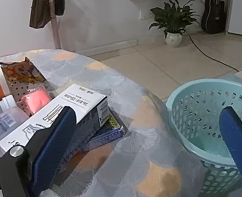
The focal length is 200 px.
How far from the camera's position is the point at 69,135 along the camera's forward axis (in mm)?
109

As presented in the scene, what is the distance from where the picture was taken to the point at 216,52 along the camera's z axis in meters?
1.983

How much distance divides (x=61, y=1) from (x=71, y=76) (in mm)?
1276

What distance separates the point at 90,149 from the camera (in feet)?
0.827

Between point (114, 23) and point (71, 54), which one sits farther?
point (114, 23)

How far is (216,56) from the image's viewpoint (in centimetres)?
191.2

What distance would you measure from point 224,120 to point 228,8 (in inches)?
111.33

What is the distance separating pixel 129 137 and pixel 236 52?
7.213 ft

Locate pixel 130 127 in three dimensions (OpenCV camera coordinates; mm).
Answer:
(12, 39, 278)

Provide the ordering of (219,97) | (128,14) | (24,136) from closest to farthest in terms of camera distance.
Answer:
(24,136), (219,97), (128,14)

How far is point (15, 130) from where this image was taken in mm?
197

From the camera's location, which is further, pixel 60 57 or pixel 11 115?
pixel 60 57

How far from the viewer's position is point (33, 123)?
0.208m

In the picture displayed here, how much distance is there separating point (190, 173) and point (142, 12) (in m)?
2.000

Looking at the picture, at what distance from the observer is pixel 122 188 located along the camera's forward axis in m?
0.211

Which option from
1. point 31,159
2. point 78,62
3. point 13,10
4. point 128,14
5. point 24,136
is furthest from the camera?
point 128,14

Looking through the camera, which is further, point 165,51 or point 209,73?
point 165,51

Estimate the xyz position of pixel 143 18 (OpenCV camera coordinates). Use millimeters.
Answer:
(235, -846, 2020)

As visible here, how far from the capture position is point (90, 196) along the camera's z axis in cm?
20.5

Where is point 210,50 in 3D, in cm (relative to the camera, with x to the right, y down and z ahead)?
(98.3, -50.2, 201.8)

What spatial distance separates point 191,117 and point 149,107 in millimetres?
271

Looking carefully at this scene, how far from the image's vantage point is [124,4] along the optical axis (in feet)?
6.095

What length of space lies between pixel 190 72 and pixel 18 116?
1.669 metres
